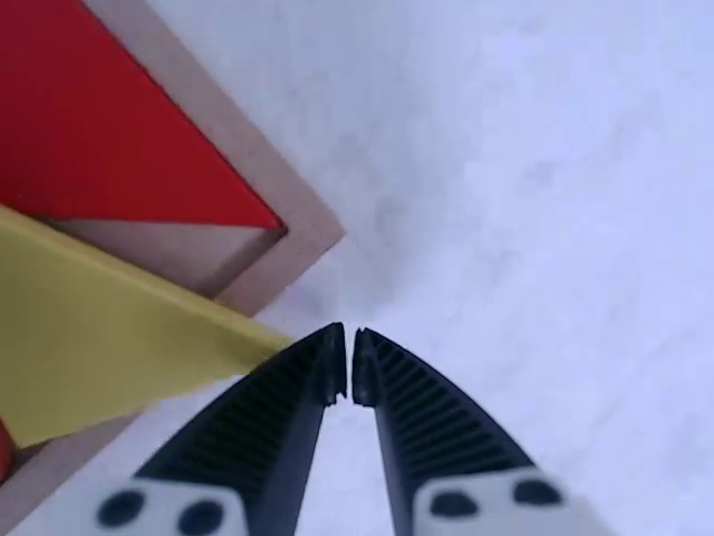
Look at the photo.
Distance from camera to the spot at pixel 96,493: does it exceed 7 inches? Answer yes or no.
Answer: No.
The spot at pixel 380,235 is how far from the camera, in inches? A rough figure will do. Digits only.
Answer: 5
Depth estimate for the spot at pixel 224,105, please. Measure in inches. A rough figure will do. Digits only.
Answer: 5
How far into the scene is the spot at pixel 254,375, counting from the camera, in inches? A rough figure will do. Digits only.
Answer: 4
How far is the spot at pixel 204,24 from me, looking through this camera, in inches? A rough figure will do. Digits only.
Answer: 4
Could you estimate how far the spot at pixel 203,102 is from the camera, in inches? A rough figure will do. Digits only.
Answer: 5
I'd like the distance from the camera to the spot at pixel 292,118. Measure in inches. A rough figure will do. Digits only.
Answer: 5
